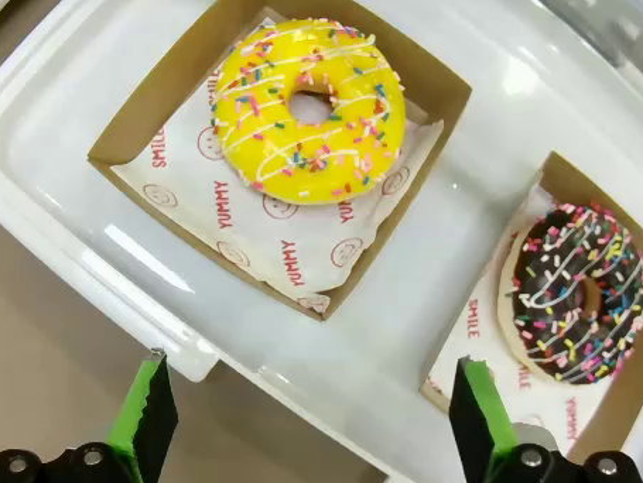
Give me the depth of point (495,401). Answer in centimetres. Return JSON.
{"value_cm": 11.2}

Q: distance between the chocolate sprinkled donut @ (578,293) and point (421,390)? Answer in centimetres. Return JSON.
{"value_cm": 9.3}

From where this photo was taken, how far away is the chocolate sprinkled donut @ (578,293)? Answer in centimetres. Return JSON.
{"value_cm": 23.6}

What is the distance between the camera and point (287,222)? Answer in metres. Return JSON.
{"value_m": 0.252}

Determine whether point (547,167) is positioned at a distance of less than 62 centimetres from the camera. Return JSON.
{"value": true}

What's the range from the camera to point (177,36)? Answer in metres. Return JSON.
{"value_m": 0.255}

